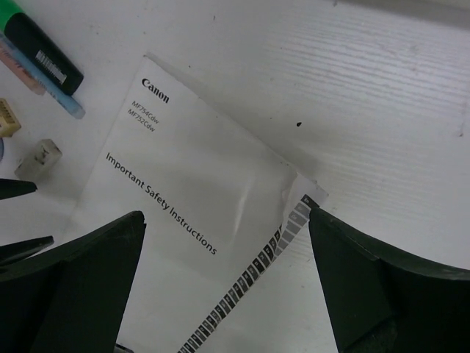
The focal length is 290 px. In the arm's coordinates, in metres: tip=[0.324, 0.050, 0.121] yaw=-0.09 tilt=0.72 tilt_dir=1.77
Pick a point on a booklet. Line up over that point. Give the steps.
Booklet: pixel (224, 204)
Spot straight below the gripper: (259, 180)
Error right in the image ≈ -0.031 m
Error up in the image ≈ -0.022 m
Image right, in the arm's axes = (cos(yaw), sin(yaw)) = (cos(-0.09), sin(-0.09)) = (0.996, -0.090)
Image up, in the arm's axes = (-sin(yaw), cos(yaw)) = (0.090, 0.996)
Move = error right × image right + error up × image up = -0.031 × (0.996, -0.090) + (-0.022) × (0.090, 0.996) = (-0.033, -0.019) m
Target = tip + move = (0.324, 0.050) + (-0.033, -0.019) = (0.291, 0.031) m
Length of the move = √((-0.033)² + (-0.019)²) = 0.038 m
Lined up to begin with (within 0.02 m)? 0.038 ≥ 0.02, so no
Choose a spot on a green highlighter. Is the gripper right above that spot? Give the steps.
Green highlighter: pixel (18, 27)
Spot straight below the gripper: (259, 180)
Error right in the image ≈ -0.204 m
Error up in the image ≈ 0.130 m
Image right, in the arm's axes = (cos(yaw), sin(yaw)) = (cos(-0.09), sin(-0.09)) = (0.996, -0.090)
Image up, in the arm's axes = (-sin(yaw), cos(yaw)) = (0.090, 0.996)
Move = error right × image right + error up × image up = -0.204 × (0.996, -0.090) + 0.130 × (0.090, 0.996) = (-0.191, 0.148) m
Target = tip + move = (0.324, 0.050) + (-0.191, 0.148) = (0.133, 0.198) m
Length of the move = √((-0.191)² + 0.148²) = 0.242 m
Lined up (within 0.02 m)? 0.242 ≥ 0.02, so no
